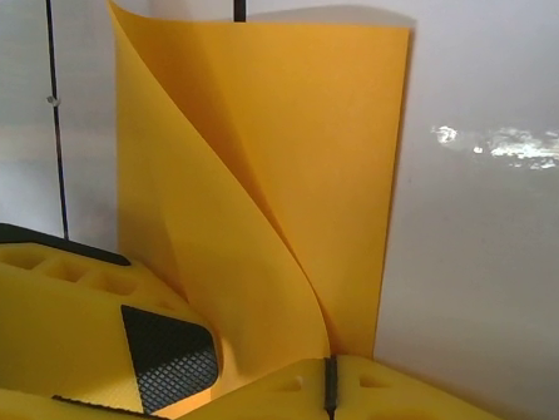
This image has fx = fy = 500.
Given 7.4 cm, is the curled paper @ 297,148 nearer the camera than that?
no

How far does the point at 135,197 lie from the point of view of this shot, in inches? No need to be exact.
Maybe 6 in.

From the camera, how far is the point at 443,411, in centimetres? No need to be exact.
Estimated at 7 cm.

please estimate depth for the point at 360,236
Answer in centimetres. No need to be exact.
Maybe 9 cm.

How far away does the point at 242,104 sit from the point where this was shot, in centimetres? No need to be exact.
Somewhere near 10 cm.

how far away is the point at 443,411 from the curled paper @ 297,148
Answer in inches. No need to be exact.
Roughly 2 in in a straight line.

